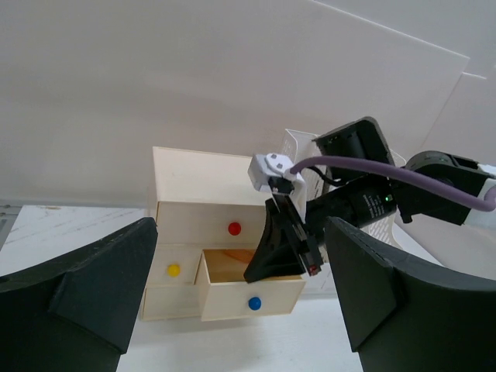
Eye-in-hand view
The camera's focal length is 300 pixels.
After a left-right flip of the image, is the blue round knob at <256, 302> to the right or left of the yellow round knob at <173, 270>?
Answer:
Left
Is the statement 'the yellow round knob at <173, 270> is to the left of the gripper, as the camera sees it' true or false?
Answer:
True
